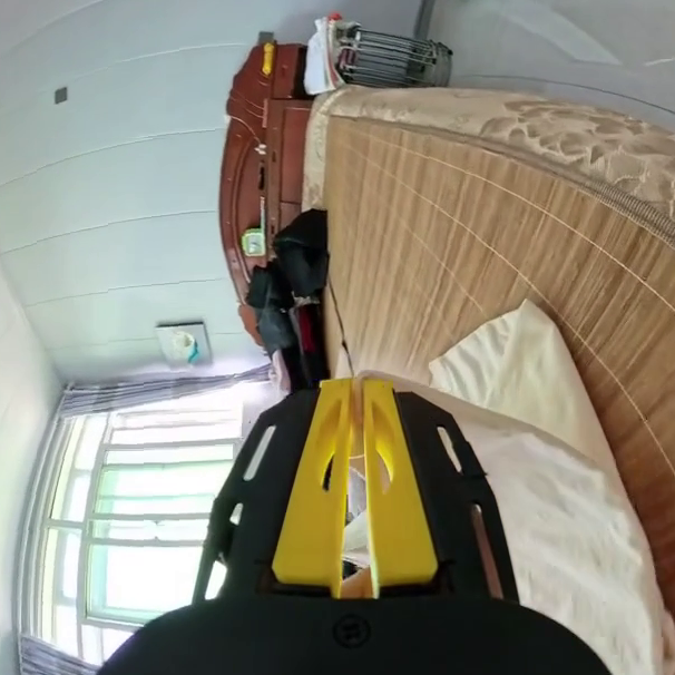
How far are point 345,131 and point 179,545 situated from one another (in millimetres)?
2949

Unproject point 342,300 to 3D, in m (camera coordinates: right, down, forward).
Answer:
(0.020, -0.158, 1.314)

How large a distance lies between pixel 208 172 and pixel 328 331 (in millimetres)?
1528

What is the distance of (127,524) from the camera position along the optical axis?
2.048 meters

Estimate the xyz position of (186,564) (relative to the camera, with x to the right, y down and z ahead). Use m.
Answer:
(-1.277, 1.743, 1.906)

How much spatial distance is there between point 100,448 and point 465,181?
11.968 ft

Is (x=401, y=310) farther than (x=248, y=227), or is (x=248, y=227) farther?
(x=248, y=227)

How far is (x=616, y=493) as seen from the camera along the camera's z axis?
5.96 inches

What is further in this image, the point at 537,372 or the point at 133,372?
the point at 133,372

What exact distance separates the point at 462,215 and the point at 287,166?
1.785 m

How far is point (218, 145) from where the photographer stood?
1.947 meters

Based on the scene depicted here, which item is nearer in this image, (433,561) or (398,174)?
(433,561)

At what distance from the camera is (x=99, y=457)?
8.162ft

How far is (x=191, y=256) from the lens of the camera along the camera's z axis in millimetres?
2449

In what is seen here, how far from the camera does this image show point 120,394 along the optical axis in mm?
2956

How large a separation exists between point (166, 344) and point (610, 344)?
11.026 feet

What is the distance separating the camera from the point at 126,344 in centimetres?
283.0

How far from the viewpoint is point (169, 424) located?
2.907m

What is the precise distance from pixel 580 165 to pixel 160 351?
11.261 ft

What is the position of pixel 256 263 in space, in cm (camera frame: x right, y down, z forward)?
(-63.5, -59.5, 242.9)

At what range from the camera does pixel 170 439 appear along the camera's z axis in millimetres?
2789

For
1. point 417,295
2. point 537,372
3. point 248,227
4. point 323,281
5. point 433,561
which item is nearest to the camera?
point 433,561

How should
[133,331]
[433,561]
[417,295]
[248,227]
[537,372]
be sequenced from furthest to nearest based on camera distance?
[133,331], [248,227], [417,295], [537,372], [433,561]
